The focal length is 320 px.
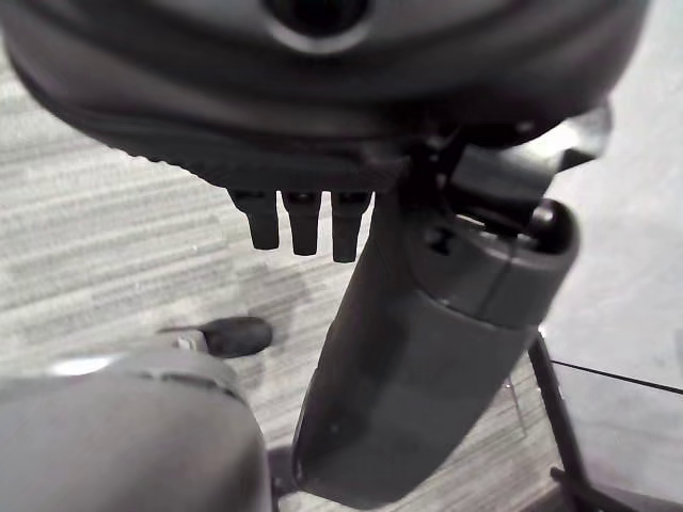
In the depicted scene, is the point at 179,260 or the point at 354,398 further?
the point at 179,260

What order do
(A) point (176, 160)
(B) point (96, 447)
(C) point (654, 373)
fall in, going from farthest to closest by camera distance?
(C) point (654, 373) > (B) point (96, 447) > (A) point (176, 160)

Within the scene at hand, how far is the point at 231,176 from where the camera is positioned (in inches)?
2.63

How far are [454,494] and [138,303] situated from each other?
29.16 inches

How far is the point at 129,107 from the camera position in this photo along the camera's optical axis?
0.04 m

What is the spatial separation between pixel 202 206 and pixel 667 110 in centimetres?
71.3

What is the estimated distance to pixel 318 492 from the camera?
0.354ft

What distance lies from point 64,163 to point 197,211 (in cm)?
22.5

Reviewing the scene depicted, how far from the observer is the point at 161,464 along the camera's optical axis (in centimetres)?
14.8

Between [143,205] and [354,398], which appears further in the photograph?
[143,205]

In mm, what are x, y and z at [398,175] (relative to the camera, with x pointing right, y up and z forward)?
(11, 17, 61)

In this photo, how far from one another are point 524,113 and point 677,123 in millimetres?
567

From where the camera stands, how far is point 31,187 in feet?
1.74

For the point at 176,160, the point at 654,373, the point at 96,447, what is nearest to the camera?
the point at 176,160

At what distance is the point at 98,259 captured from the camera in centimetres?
54.6

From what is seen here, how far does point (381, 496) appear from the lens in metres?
0.10

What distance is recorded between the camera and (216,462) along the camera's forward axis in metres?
0.16

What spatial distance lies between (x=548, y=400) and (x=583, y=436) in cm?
9.2

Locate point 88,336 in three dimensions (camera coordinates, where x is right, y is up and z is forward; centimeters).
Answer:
(-42.0, -11.6, 53.2)

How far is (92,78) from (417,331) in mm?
63

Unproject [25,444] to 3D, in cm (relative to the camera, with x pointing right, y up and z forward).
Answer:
(-15.1, -8.4, 15.0)

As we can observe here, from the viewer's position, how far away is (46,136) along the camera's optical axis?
54.3 cm

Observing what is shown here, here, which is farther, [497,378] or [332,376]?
[332,376]
